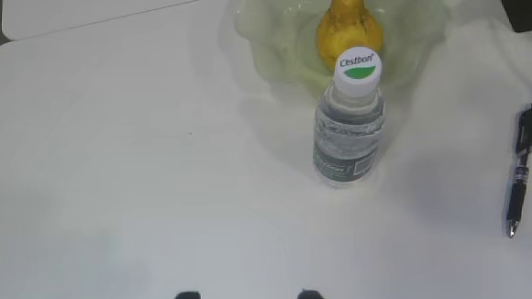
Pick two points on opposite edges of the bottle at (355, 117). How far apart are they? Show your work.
Actual size ~ 5.3 cm
Opposite edges: (316, 115), (383, 119)
Apparent size = sqrt((383 - 316)**2 + (119 - 115)**2) = 67 px
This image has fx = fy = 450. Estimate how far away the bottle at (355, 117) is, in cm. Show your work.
Depth = focal length * actual size / apparent size = 450 * 5.3 / 67 = 35.6 cm
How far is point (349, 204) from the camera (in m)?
0.463
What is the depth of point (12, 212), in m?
0.525
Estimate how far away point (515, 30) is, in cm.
49.6
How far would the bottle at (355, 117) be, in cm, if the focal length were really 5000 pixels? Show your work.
Depth = focal length * actual size / apparent size = 5000 * 5.3 / 67 = 395.5 cm
